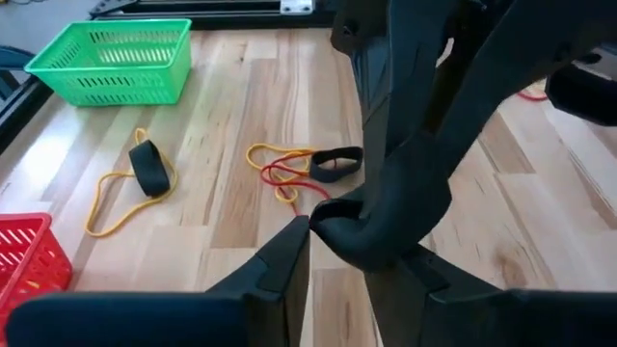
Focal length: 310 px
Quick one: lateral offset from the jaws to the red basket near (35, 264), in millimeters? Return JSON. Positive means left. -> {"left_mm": 185}
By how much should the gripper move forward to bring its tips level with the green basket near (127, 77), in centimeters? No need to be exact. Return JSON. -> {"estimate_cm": 25}
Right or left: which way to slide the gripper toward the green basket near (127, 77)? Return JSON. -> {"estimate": "left"}
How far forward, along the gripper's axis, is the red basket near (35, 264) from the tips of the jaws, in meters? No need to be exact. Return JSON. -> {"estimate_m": 0.07}
